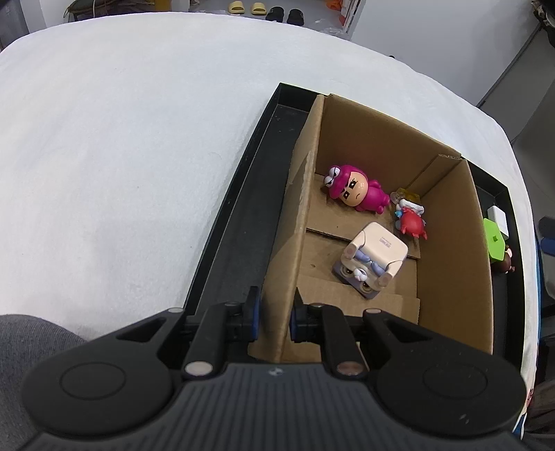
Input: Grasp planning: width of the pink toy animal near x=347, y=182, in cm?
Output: approximately 2.9 centimetres
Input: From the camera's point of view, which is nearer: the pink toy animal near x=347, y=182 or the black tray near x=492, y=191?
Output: the pink toy animal
